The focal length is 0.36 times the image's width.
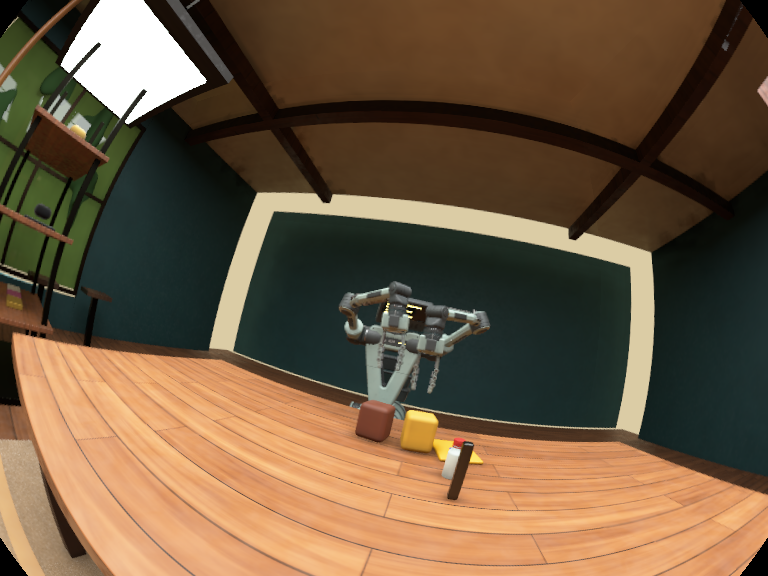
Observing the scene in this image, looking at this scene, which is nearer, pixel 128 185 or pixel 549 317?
pixel 128 185

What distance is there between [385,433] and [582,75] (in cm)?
304.1

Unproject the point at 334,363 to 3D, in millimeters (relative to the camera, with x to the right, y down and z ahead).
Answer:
(-978, 1492, 5259)

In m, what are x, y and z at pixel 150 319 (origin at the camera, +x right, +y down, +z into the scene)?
(-3.730, 0.503, 3.282)

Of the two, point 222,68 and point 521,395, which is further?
point 521,395

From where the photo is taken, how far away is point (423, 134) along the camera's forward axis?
9.878ft

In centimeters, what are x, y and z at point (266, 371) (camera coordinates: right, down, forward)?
(-222.1, 157.8, 473.4)

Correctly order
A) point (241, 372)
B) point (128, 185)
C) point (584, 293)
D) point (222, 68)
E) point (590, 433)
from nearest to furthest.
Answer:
point (241, 372) → point (222, 68) → point (128, 185) → point (590, 433) → point (584, 293)

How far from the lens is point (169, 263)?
11.667 feet

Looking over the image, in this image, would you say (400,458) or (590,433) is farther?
(590,433)

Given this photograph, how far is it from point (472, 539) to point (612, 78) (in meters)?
3.164

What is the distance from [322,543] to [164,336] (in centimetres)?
496.6

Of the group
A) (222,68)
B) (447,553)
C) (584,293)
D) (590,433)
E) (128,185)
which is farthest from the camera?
(584,293)

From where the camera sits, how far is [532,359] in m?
4.606

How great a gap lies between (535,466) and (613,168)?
3.614 meters

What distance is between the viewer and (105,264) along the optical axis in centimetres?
237.5

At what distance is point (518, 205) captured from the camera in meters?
3.933

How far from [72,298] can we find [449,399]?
622.2cm

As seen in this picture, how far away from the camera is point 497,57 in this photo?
1699mm

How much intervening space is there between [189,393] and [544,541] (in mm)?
907

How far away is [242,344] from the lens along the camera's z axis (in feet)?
18.765

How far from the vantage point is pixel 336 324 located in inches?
214.35

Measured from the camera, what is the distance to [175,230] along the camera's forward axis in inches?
140.03
